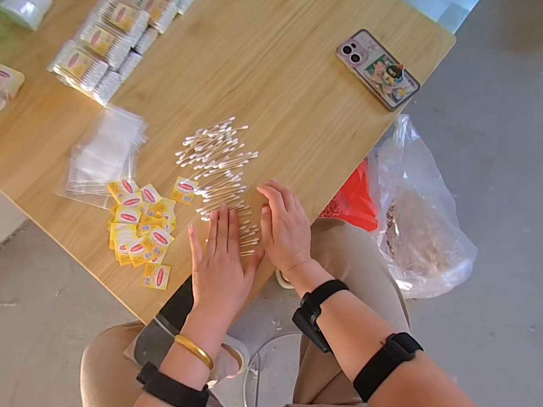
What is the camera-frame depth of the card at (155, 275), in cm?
45.2
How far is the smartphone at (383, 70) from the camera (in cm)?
50.2
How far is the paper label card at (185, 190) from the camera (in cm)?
47.5
